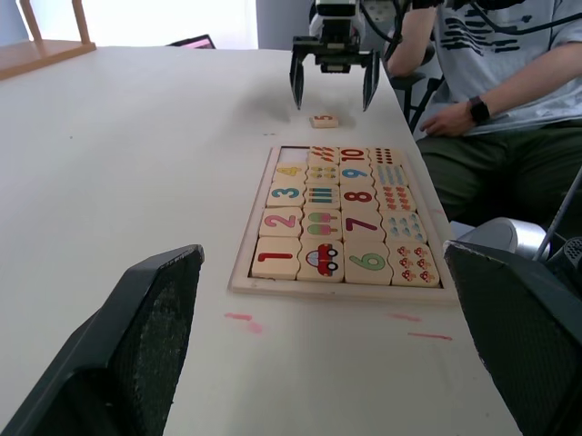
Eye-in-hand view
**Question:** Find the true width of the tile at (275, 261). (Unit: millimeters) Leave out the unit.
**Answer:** 27

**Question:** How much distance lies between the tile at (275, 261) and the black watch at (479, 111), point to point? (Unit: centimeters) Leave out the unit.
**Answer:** 86.3

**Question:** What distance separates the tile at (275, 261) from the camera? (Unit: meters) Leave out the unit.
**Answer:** 0.224

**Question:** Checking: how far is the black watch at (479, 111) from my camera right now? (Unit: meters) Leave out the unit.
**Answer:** 0.883

